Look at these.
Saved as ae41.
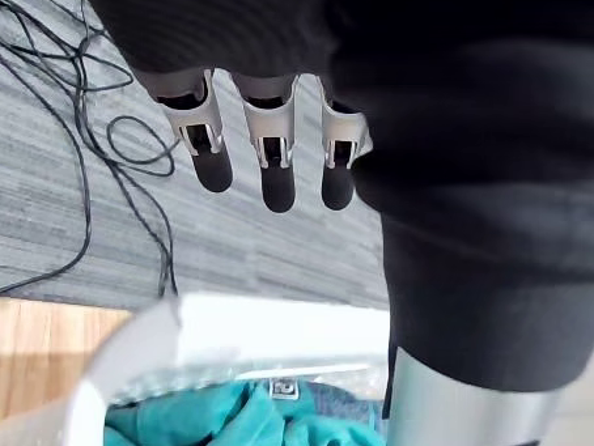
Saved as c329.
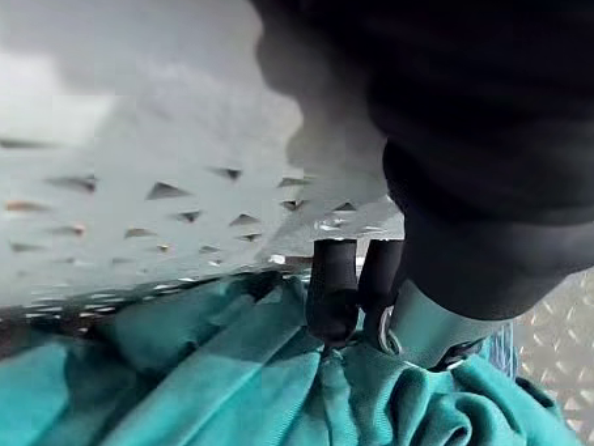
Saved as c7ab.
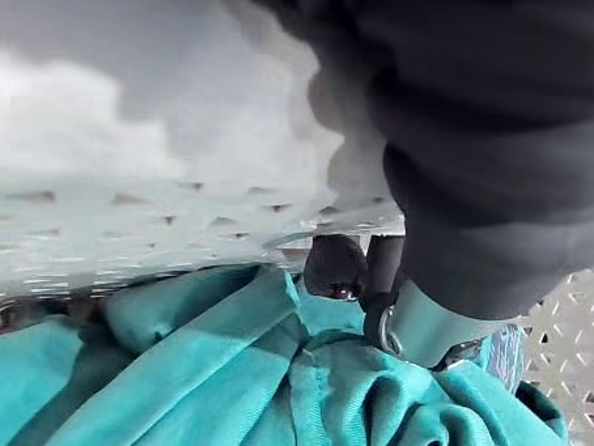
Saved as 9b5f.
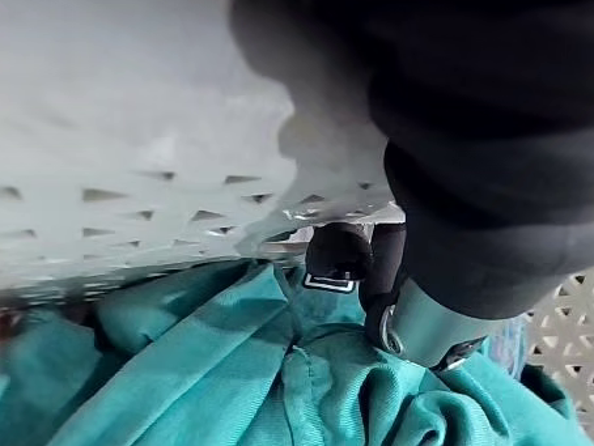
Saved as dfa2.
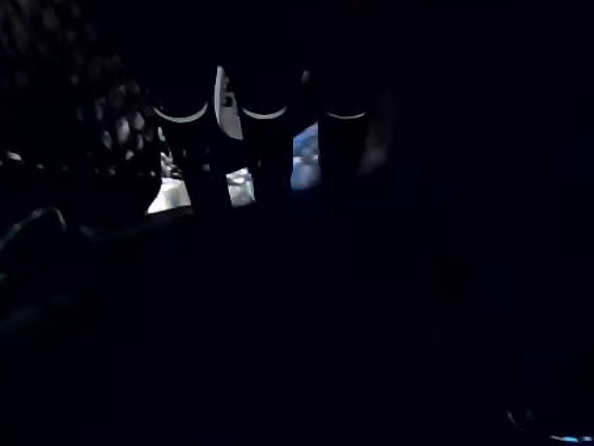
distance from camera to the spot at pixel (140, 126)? Looks like 71 mm.
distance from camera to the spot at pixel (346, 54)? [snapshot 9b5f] Roughly 58 mm from the viewpoint.
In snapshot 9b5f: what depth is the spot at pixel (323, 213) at Roughly 106 mm.
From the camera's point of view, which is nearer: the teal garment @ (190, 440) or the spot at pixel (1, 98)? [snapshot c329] It looks like the spot at pixel (1, 98) is nearer.
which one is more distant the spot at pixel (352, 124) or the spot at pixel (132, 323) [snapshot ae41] the spot at pixel (352, 124)
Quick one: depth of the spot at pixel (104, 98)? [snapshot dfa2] Its depth is about 69 mm.
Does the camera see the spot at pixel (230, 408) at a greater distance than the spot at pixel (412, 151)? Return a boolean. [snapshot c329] true
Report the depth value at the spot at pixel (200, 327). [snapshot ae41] Roughly 113 mm.
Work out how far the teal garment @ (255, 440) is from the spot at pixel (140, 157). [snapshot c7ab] About 74 mm, straight-line.
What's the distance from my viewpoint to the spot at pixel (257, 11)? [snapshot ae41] 71 mm.
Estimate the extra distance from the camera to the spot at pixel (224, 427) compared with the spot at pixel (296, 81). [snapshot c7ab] 37 mm.
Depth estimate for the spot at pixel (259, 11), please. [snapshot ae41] Estimated at 70 mm.
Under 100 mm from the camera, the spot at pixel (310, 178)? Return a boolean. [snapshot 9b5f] true
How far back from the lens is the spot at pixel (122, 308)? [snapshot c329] That's 146 mm.
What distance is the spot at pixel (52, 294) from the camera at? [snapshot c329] Depth: 137 mm.
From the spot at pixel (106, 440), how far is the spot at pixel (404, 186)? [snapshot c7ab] Around 96 mm, point to point.
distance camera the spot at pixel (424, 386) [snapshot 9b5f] I'd say 99 mm.
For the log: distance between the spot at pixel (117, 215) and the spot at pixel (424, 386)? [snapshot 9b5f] 83 mm or so.
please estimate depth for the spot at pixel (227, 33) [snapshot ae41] About 80 mm.
